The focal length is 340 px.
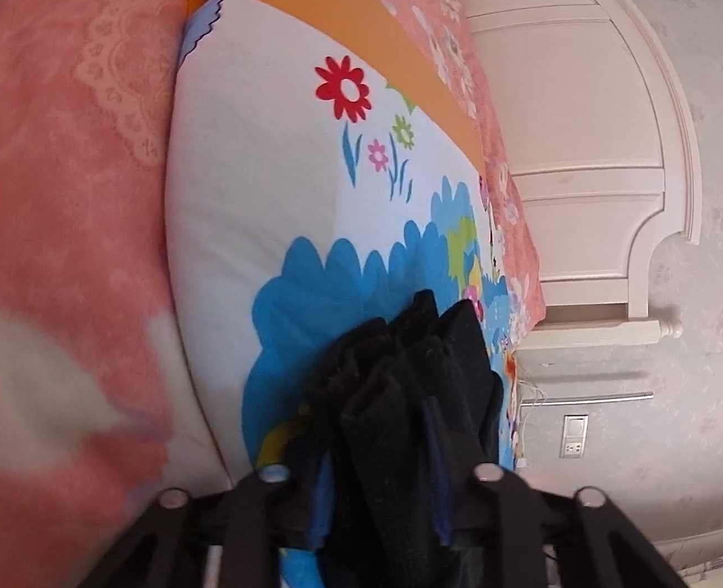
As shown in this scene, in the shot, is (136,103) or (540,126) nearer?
(136,103)

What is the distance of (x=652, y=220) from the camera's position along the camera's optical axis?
27.77 inches

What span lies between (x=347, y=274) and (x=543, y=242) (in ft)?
3.045

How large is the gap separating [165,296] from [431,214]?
0.633ft

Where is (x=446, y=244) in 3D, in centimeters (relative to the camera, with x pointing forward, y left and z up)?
(27.0, -6.8, 4.1)

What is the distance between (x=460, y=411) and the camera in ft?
0.426

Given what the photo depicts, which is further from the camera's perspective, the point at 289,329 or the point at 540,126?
the point at 540,126

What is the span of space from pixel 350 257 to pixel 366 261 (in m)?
0.012

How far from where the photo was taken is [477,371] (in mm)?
180

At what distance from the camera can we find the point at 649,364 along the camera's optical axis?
78.6 centimetres

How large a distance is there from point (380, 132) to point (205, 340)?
136mm

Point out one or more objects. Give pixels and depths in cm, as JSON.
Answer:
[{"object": "pants", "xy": [414, 403], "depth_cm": 10.8}]

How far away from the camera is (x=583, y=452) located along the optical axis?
3.017 feet

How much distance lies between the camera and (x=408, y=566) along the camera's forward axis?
0.267ft

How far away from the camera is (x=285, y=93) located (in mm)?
105

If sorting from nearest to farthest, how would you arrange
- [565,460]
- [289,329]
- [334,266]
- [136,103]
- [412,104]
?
[136,103], [289,329], [334,266], [412,104], [565,460]

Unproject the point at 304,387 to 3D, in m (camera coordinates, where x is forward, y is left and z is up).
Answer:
(0.102, 0.018, -0.029)

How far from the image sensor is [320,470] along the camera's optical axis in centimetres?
7.9
